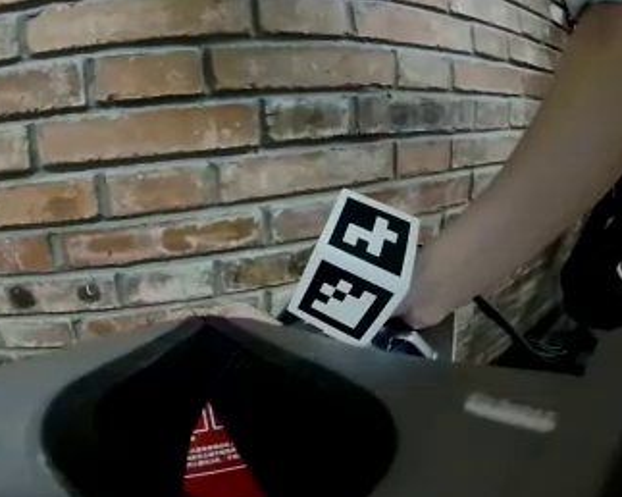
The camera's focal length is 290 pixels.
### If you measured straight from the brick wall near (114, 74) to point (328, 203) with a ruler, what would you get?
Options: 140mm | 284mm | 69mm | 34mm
284mm

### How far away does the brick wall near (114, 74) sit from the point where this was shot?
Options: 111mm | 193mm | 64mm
193mm

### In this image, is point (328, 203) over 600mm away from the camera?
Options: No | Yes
No

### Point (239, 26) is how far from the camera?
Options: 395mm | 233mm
233mm

